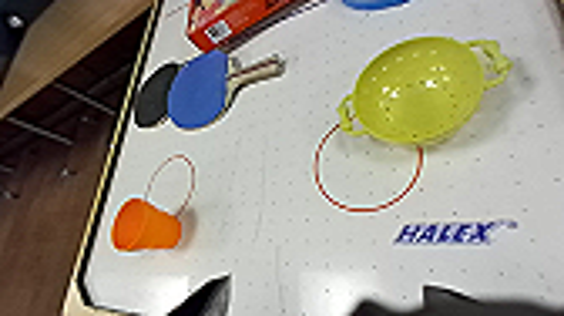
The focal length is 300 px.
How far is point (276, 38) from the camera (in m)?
0.522
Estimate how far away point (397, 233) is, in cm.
29.6
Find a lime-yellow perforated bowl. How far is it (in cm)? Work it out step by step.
Pixel: (421, 82)
Endpoints: (424, 38), (424, 142)
Apparent size = 142 - 38 = 104 px
Real size ≈ 10.8 cm
Depth = focal length × real size / apparent size = 300 × 10.8 / 104 = 31.2 cm
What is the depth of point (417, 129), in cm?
31.7
